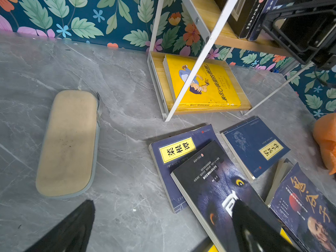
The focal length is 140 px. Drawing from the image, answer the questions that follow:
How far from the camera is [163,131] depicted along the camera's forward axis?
1.111ft

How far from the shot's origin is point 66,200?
8.60 inches

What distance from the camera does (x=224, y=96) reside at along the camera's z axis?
1.313ft

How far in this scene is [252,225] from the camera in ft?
0.24

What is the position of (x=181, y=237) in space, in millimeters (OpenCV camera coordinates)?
(25, 187, 251)

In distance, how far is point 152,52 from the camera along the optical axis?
0.40m

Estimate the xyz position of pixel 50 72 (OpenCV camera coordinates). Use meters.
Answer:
(-0.265, -0.112, 0.310)

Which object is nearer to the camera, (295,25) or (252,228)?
(252,228)

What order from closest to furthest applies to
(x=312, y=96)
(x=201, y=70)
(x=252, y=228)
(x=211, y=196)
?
(x=252, y=228) < (x=211, y=196) < (x=201, y=70) < (x=312, y=96)

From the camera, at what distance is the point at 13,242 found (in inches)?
7.05

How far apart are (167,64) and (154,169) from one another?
251mm

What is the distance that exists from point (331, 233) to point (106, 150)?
1.773 feet

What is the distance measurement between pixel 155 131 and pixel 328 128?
598 mm

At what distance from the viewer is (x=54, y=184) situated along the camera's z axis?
188mm

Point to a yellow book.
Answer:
(202, 83)

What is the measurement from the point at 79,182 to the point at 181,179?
172 mm

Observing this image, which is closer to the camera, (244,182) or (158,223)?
(158,223)

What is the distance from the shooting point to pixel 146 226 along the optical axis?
9.43 inches
